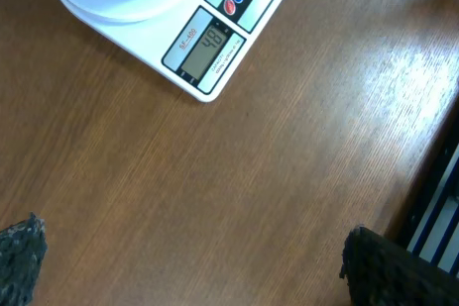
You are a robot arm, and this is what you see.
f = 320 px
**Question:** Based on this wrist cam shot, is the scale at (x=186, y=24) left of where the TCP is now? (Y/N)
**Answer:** Y.

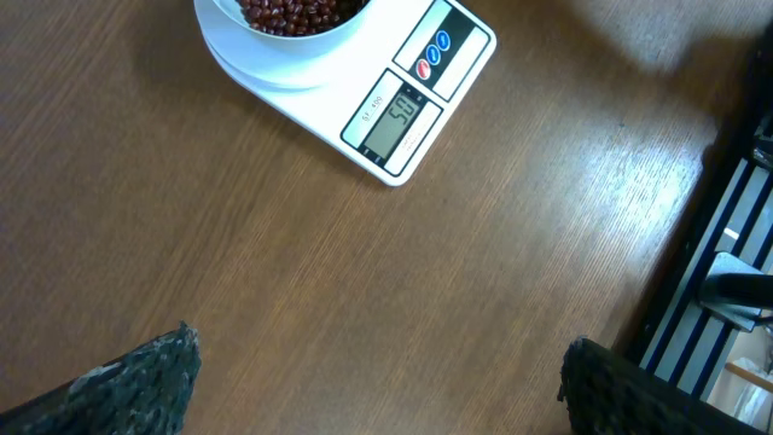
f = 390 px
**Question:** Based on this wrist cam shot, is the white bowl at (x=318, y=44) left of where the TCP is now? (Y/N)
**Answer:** Y.

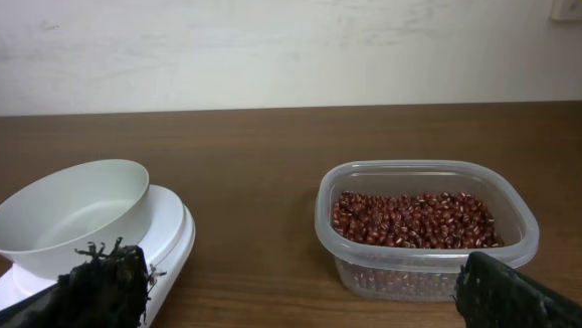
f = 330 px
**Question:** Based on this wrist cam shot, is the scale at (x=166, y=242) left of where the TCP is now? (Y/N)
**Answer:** Y.

